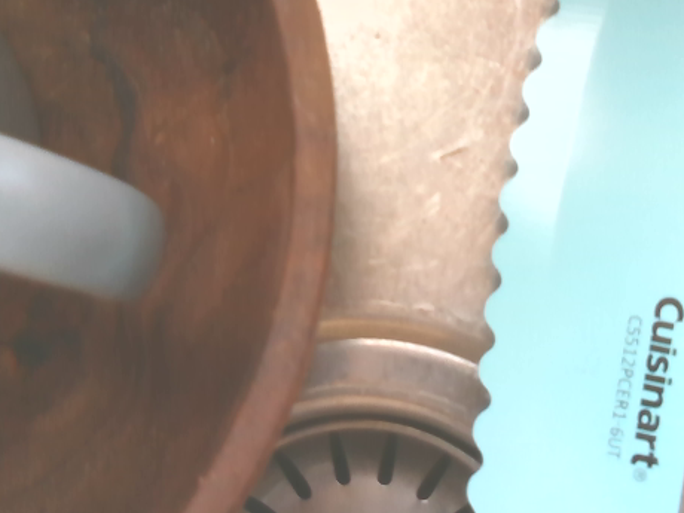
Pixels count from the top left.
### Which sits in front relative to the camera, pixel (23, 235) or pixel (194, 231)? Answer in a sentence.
In the depth comparison of pixel (23, 235) and pixel (194, 231), the closer one is pixel (23, 235).

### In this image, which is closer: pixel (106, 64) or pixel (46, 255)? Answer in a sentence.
From the camera's viewpoint, the closer of pixel (106, 64) and pixel (46, 255) is pixel (46, 255).

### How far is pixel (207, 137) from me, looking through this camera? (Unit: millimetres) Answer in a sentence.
Looking through the camera, pixel (207, 137) is about 159mm away.

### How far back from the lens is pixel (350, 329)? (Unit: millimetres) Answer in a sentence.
The distance between the lens and pixel (350, 329) is 170mm.

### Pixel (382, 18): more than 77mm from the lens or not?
Yes

